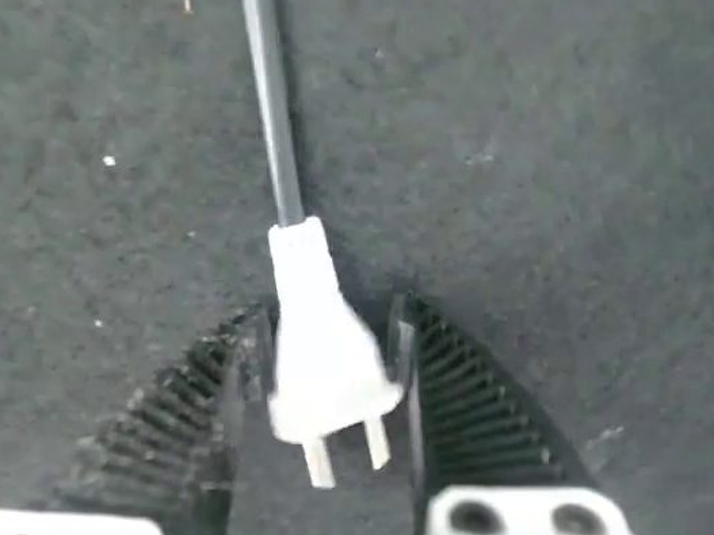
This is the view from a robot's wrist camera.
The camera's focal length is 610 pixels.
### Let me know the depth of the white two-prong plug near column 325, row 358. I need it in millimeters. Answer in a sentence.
The camera is separated from the white two-prong plug near column 325, row 358 by 111 millimeters.

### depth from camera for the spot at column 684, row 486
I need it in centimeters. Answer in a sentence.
Seen from the camera, the spot at column 684, row 486 lies at a depth of 14.2 centimeters.

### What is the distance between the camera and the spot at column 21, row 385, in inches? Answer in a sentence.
Looking through the camera, the spot at column 21, row 385 is about 4.8 inches away.

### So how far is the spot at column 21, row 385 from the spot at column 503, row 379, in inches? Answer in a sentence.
A string stretched from the spot at column 21, row 385 to the spot at column 503, row 379 would measure 3.6 inches.

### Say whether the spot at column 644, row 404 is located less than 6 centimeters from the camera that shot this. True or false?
false

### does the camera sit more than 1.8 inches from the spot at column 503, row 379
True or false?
true

